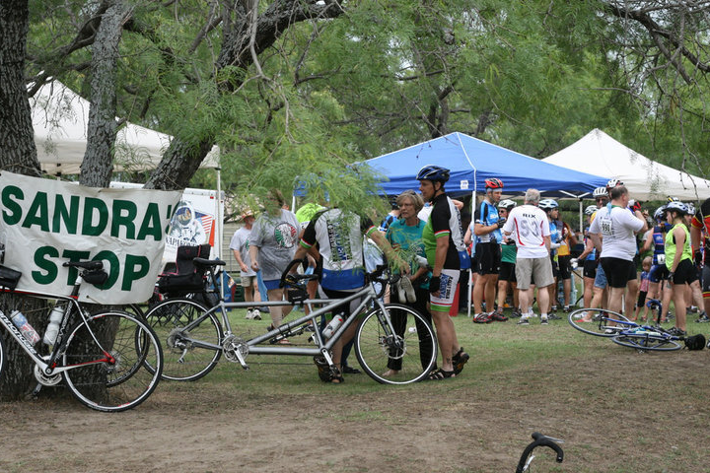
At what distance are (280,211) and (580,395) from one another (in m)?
3.17

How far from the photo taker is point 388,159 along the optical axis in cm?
1493

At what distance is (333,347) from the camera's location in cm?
816

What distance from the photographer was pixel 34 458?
201 inches

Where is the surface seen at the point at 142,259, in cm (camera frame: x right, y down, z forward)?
(-170, 19, 683)

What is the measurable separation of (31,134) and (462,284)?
9727 millimetres

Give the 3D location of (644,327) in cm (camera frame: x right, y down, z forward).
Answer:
(331, 104, 967)

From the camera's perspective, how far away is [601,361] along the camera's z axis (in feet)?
29.6

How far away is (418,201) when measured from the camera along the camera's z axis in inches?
311

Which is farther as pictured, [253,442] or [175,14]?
[175,14]

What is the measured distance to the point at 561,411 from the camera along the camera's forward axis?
6.52 metres

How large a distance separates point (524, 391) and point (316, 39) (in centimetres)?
345

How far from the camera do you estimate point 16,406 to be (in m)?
6.60

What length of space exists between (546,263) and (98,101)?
774 cm

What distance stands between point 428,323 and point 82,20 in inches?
185

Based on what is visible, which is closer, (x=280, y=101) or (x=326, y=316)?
(x=280, y=101)

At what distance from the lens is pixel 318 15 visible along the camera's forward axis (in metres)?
6.47

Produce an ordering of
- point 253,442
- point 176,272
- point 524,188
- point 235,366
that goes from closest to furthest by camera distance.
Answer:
1. point 253,442
2. point 235,366
3. point 176,272
4. point 524,188

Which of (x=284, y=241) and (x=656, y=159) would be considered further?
(x=284, y=241)

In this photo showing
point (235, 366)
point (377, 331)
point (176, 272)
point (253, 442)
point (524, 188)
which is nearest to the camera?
point (253, 442)

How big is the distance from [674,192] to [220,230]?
919 cm

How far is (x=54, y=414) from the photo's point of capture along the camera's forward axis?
6457 mm

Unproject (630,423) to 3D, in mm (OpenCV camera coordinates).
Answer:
(2026, 1374, 6208)
